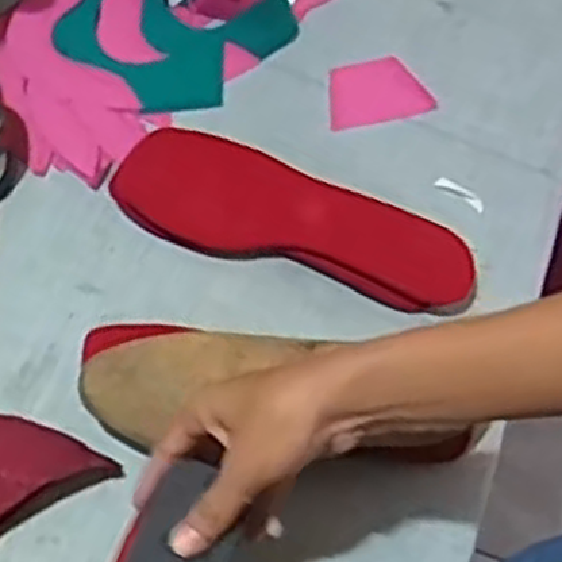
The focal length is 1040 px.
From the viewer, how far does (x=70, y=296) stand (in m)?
0.702

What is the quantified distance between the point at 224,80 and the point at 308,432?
36.9 centimetres

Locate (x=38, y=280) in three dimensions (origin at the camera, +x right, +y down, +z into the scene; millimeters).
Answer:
(-167, 0, 707)

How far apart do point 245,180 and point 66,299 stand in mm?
146

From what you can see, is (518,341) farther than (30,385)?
No

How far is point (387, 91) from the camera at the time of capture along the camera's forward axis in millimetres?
779

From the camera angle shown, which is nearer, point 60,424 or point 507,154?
point 60,424

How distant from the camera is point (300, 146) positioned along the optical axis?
2.450ft

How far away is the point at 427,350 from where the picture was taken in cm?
47.3

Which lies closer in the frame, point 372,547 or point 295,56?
point 372,547

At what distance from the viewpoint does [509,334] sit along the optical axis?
1.518 feet

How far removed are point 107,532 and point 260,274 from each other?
196mm

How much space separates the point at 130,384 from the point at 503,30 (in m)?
0.406

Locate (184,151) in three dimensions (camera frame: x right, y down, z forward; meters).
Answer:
(-0.067, -0.089, 0.708)

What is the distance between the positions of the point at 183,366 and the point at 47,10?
0.309 m

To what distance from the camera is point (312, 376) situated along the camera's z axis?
1.597ft

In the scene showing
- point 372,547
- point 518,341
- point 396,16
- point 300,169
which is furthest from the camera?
point 396,16

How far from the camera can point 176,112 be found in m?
0.758

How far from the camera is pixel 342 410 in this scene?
0.483 m

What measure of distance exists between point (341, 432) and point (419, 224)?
0.248 metres

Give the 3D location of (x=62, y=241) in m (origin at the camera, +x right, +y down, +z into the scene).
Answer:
(-0.152, -0.028, 0.717)

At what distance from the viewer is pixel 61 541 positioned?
640 mm

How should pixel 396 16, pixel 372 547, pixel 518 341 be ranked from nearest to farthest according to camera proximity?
1. pixel 518 341
2. pixel 372 547
3. pixel 396 16
